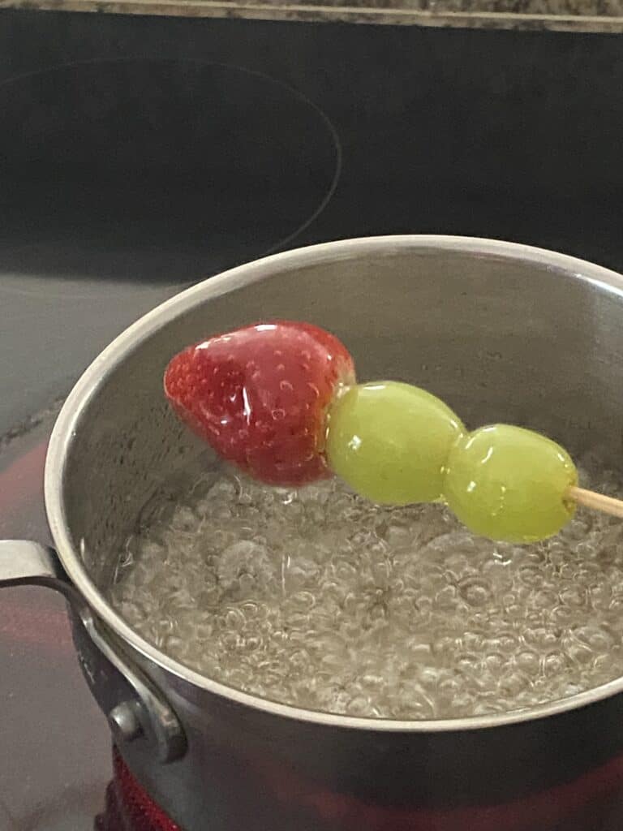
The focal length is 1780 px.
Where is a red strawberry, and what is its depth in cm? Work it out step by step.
Pixel: (263, 397)
Edge pixels: (165, 376), (325, 411)
Size in pixels = √((325 − 165)² + (411 − 376)²) = 164 px
Actual size ≈ 3.2 cm
Distance from the camera = focal length × actual size / size in pixels = 1780 × 3.2 / 164 = 34.7 cm
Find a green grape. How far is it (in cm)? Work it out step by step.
Pixel: (391, 441)
Edge pixels: (330, 416), (444, 462)
Size in pixels = √((444 − 330)² + (462 − 416)²) = 123 px
Actual size ≈ 2.4 cm
Distance from the camera = focal length × actual size / size in pixels = 1780 × 2.4 / 123 = 34.7 cm
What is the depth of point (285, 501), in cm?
42.9
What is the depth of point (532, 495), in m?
0.33
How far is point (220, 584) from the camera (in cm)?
40.9
